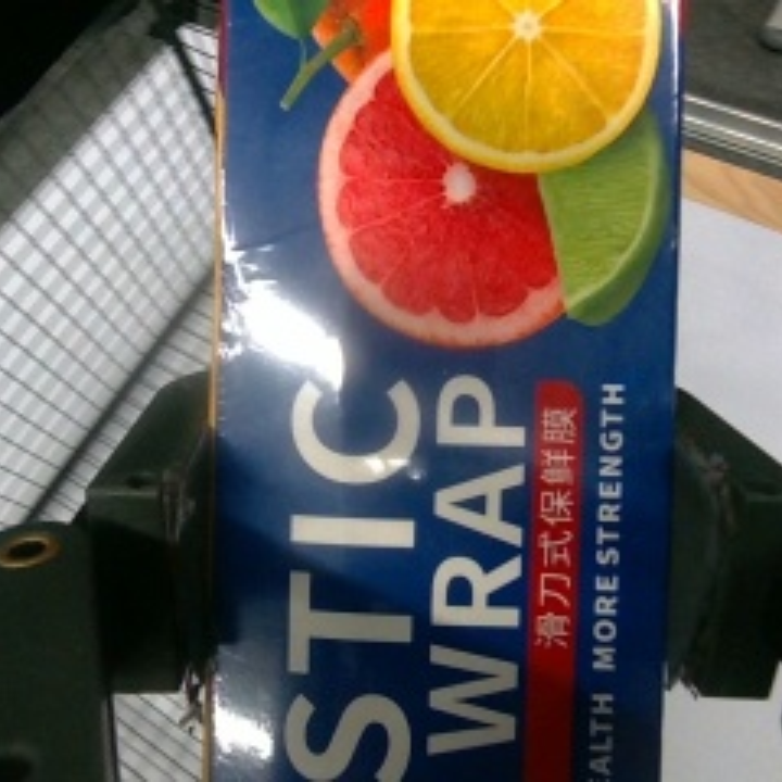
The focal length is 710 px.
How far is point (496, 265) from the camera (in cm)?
7.8
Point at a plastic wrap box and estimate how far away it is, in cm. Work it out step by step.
Pixel: (448, 405)
Endpoints: (215, 386), (671, 394)
Apparent size = √((671 − 215)² + (394 − 386)²) = 456 px
Real size ≈ 5.0 cm
Distance from the camera = focal length × real size / apparent size = 710 × 5.0 / 456 = 7.8 cm
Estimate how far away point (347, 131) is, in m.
0.078
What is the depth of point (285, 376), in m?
0.079
